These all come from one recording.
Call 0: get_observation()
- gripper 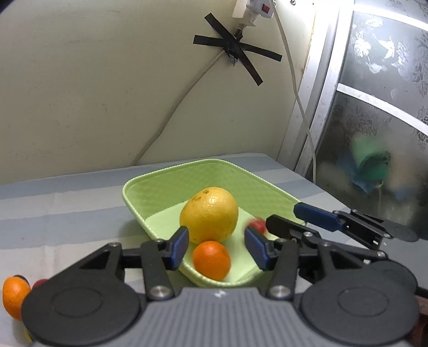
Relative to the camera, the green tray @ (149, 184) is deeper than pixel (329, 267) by 17.2 centimetres.
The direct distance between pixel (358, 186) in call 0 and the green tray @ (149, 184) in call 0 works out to 50.9 centimetres.
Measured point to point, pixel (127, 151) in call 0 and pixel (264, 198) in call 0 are 26.0 centimetres apart.
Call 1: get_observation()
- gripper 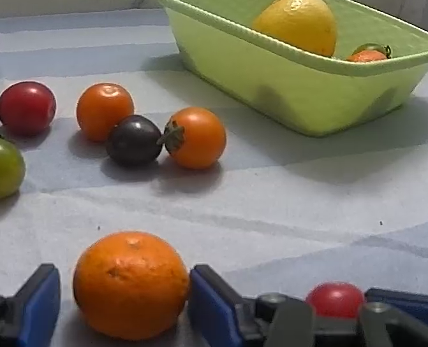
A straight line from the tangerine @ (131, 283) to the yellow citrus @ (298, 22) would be 21.4 centimetres long.
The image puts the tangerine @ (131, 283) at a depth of 12.8 centimetres.
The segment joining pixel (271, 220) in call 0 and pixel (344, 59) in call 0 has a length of 52.0 centimetres.
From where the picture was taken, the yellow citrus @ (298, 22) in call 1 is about 28.5 centimetres away.
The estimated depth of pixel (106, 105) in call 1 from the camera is 22.2 centimetres.
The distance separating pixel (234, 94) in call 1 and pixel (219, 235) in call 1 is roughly 13.1 centimetres.
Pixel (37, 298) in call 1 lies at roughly 11.2 centimetres from the camera.
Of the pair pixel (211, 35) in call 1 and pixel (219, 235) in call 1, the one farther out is pixel (211, 35) in call 1.
